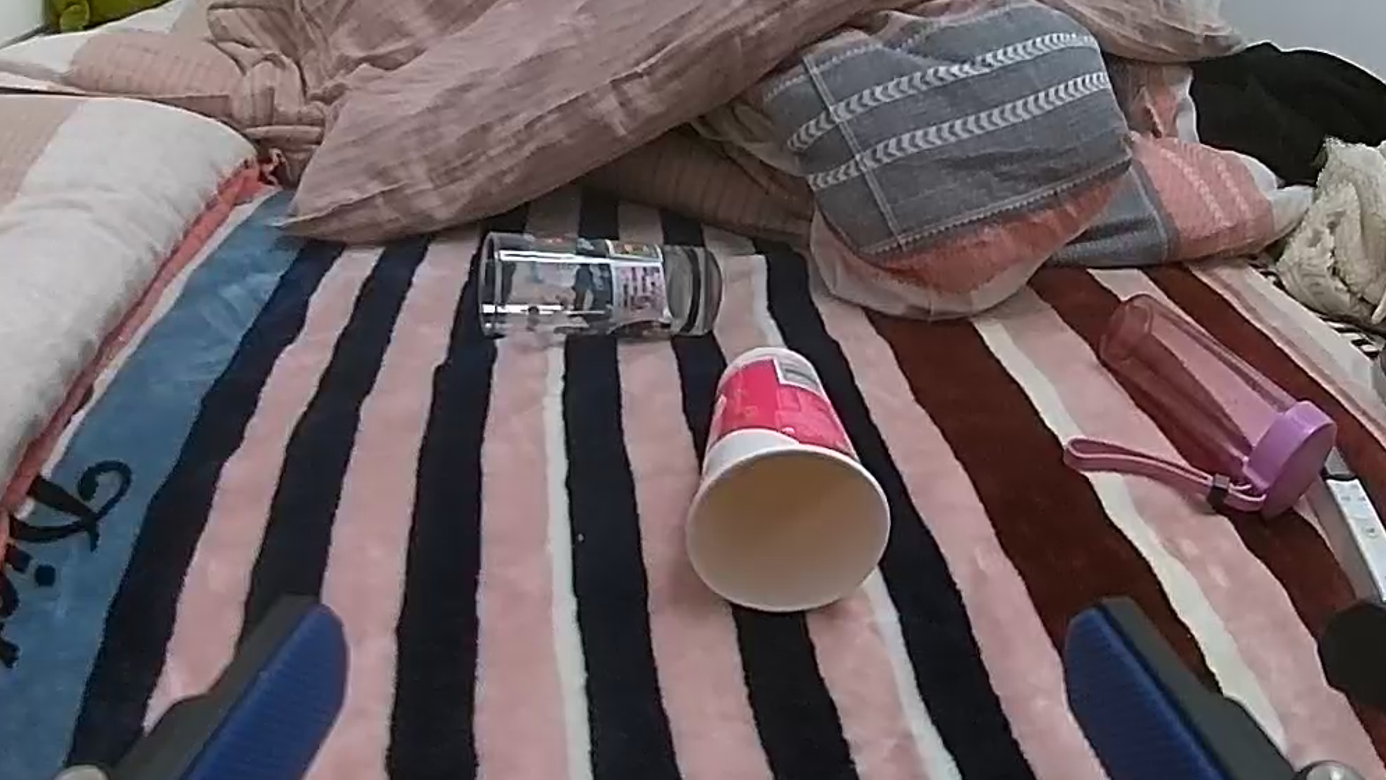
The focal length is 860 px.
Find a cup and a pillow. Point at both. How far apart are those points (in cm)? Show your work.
Cup: pixel (782, 521), depth ≈ 35.3 cm
Pillow: pixel (0, 244), depth ≈ 38.7 cm
Difference across the image ≈ 48.2 cm
Depth difference = 38.7 − 35.3 = 3.4 cm
Total distance = √(difference across the image² + depth difference²) = √(48.2² + 3.4²) = 48.3 cm
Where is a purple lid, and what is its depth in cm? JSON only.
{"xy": [1294, 445], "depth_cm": 40.0}
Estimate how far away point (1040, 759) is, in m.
0.297
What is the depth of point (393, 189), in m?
0.594
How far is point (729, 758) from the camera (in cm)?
29.6
